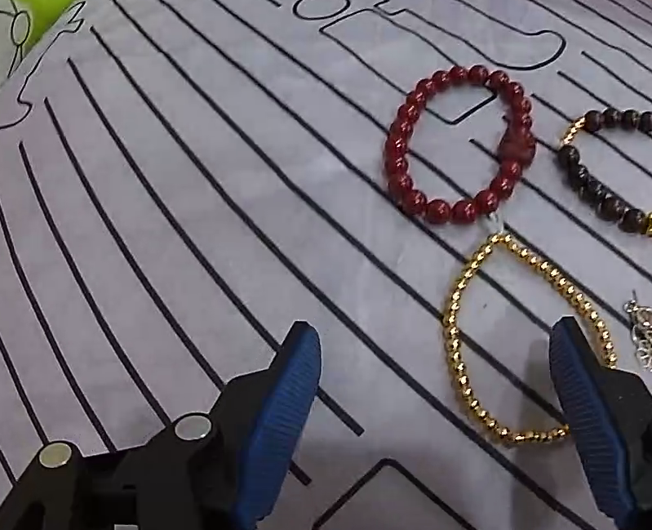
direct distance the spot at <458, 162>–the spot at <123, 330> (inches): 4.6
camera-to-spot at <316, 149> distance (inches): 6.5
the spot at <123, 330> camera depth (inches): 5.5
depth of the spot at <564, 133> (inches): 6.3
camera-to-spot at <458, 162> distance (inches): 6.2
